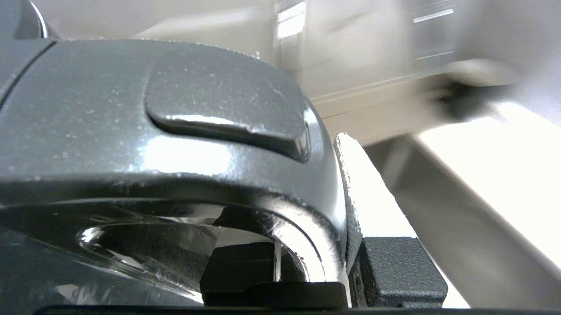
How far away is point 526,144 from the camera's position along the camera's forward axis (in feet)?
1.678

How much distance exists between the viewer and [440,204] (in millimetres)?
500

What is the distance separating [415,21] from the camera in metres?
0.499

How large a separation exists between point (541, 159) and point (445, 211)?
0.193 metres

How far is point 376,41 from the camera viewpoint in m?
0.498

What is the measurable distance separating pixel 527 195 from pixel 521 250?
114mm

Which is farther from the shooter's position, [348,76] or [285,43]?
[348,76]

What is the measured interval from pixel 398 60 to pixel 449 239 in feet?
1.120

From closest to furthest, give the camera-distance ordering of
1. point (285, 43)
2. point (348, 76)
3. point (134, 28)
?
point (134, 28) < point (285, 43) < point (348, 76)

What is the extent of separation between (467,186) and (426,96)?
0.782 ft

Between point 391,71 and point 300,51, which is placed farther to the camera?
point 391,71

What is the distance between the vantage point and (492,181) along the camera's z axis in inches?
19.88

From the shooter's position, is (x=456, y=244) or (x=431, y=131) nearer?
(x=456, y=244)

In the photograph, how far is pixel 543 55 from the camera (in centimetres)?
45.2

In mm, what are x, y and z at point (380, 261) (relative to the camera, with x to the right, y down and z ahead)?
(25, 26, 72)

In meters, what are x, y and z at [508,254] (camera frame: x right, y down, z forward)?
(0.342, 0.141, 0.425)

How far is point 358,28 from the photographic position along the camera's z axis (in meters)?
0.465

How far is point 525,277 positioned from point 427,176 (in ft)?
0.669

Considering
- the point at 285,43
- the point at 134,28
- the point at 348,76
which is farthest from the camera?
the point at 348,76

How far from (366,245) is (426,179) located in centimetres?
51.7

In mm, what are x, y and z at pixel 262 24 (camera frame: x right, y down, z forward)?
(-25, -191, 396)

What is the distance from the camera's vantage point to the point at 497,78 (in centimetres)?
52.4

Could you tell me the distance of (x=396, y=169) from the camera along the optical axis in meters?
0.553
